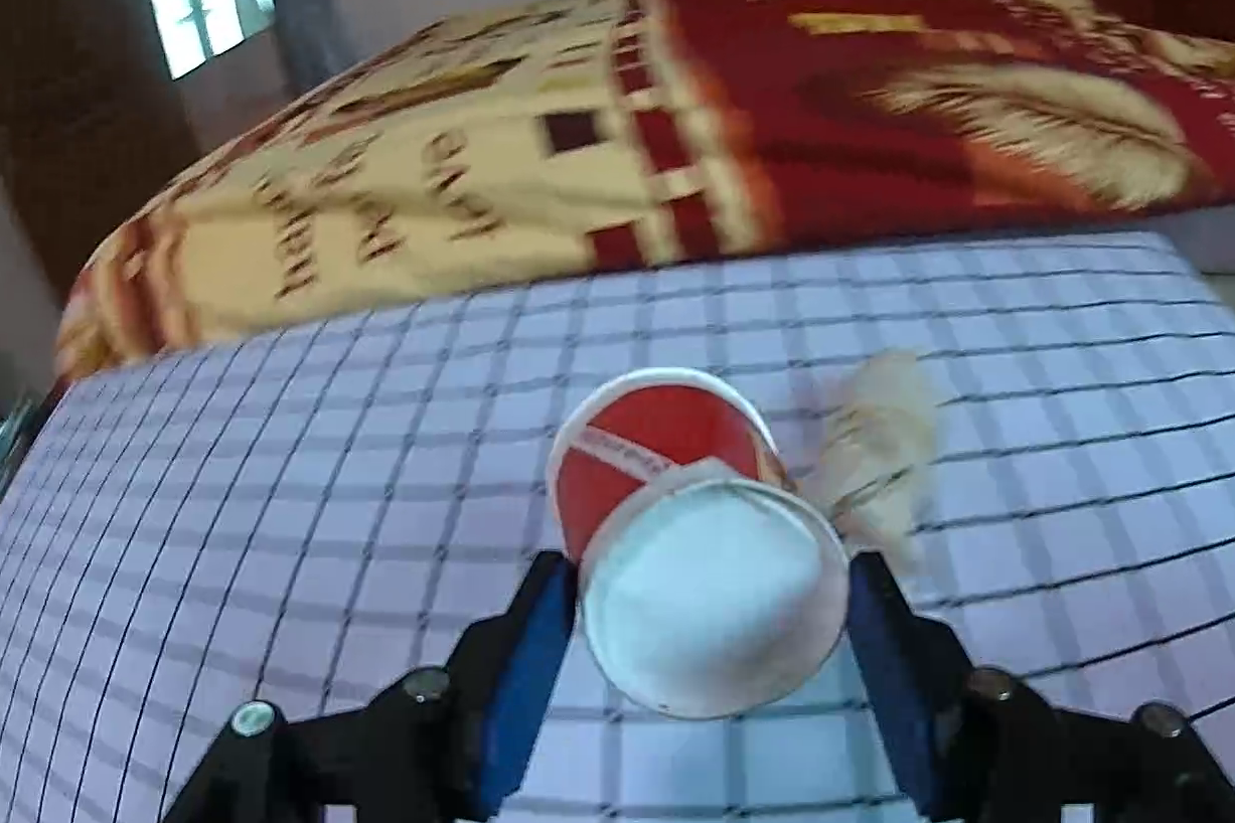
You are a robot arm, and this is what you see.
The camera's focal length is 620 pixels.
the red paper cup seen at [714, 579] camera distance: 11.1 centimetres.
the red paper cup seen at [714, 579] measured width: 4.4 centimetres.
